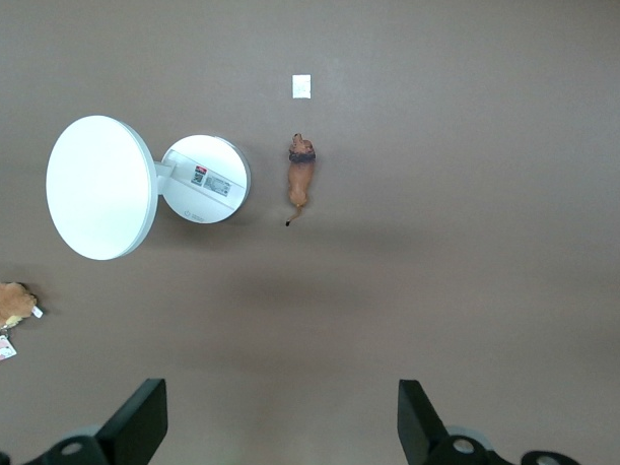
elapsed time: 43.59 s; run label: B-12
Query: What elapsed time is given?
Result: 43.59 s
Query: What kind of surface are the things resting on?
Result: A plain, smooth greyish-brown surface
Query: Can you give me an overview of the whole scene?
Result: A plain greyish-brown surface holds a white object with two round discs, a small brown animal figure with a dark band around it, and a small white square. A brown furry item with tags is cut off at the left edge. Two dark gripper fingers reach in from the bottom.
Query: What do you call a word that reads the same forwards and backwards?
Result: It is called a palindrome.
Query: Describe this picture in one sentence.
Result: A white object made of two joined discs, a small brown animal figure and part of a tagged brown furry item lie on a plain greyish-brown surface, with dark gripper fingers at the bottom edge.
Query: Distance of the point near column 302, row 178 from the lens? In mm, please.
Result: The point near column 302, row 178 appears at a camera distance of 503 mm.
